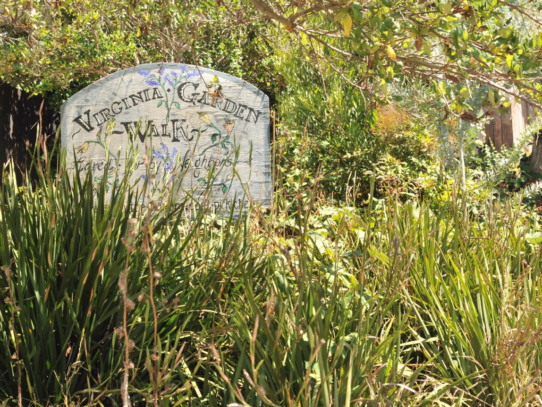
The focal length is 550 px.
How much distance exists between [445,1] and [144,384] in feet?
5.95

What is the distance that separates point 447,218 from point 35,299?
204 cm

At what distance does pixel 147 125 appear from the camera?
2.21 m

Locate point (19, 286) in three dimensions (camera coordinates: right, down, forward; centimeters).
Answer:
(-90, 30, 196)

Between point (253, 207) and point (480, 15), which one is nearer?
point (480, 15)

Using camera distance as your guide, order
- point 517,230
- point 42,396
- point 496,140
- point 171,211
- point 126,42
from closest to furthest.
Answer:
1. point 42,396
2. point 171,211
3. point 517,230
4. point 126,42
5. point 496,140

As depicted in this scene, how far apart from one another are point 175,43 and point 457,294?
501cm

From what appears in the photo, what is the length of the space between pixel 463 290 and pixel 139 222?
1404mm

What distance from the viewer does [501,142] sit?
32.5 ft

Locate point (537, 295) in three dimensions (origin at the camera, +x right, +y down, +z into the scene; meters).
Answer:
(1.28, 0.44, 2.66)

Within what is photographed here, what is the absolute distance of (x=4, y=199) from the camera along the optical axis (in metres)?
2.45

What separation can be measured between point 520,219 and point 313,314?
8.75ft

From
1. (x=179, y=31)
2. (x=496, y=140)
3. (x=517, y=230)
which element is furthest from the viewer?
(x=496, y=140)

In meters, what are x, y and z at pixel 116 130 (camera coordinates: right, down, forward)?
(-1.27, -0.60, 4.50)

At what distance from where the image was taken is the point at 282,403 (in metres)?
1.78

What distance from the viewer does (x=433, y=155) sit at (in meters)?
6.13

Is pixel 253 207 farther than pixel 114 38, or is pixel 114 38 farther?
pixel 114 38

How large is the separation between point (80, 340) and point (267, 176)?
272 cm

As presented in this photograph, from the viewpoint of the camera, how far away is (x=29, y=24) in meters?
4.45

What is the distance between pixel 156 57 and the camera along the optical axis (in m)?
7.42

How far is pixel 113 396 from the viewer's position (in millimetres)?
1979

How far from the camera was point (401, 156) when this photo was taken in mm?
5989

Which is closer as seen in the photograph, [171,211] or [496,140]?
[171,211]
